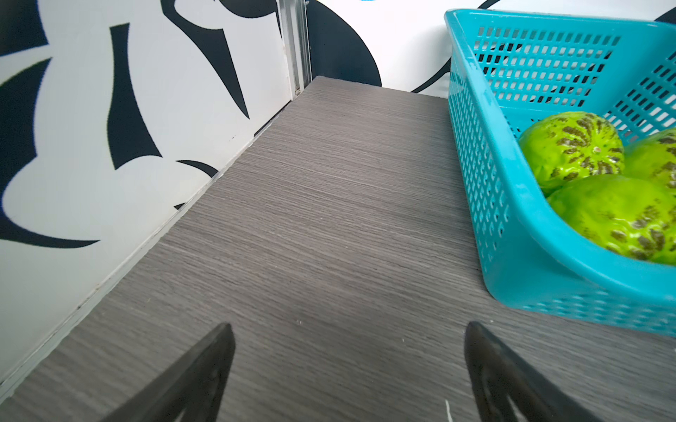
Query: lateral offset of the teal basket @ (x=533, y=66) from the gripper fingers? (Unit: centimetres)
Result: 24.7 to the right
Query: How much up-down offset separates the teal basket from the TCP's approach line in the tool frame? (Unit: centimetres)
Result: 9.8 up
Query: After a 10 cm push forward along its pointing axis, is the end effector still shy of the teal basket?
Result: Yes
